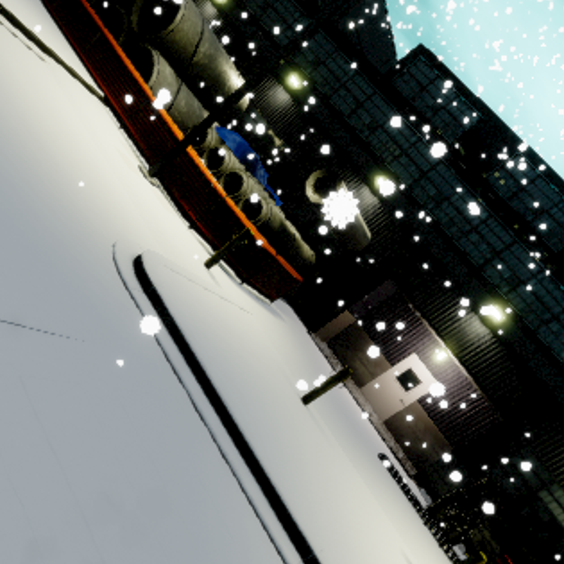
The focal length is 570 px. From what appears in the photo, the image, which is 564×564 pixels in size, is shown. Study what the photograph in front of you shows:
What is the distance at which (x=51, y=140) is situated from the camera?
31.9 feet

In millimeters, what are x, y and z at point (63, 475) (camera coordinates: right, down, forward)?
(-1656, 1467, 4004)

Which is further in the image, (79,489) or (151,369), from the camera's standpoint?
(151,369)

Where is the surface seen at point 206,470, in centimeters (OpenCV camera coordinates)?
(-88, 217, 633)

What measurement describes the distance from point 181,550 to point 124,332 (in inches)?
117

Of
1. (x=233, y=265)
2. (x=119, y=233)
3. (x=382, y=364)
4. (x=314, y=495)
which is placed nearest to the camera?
(x=314, y=495)

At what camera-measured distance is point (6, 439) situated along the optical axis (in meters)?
3.71

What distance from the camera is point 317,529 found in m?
7.44

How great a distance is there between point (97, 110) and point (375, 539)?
12001 millimetres

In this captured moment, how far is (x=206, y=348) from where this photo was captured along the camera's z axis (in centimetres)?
854

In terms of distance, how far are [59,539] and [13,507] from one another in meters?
0.41

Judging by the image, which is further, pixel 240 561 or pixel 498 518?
pixel 498 518

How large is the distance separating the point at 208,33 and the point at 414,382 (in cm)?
1435

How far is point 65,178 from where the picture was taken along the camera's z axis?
901 cm

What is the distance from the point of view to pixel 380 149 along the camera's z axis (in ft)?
75.9

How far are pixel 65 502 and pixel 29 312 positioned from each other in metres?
2.08

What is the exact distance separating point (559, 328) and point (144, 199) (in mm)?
14164

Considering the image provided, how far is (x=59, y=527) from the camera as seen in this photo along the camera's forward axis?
360 cm

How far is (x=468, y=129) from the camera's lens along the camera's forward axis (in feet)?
83.2

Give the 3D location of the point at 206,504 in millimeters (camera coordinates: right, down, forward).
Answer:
(-798, 2339, 5749)

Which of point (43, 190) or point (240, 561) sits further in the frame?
point (43, 190)

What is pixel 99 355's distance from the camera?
19.3 feet

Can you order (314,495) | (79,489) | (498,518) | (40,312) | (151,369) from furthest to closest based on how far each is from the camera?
(498,518) → (314,495) → (151,369) → (40,312) → (79,489)
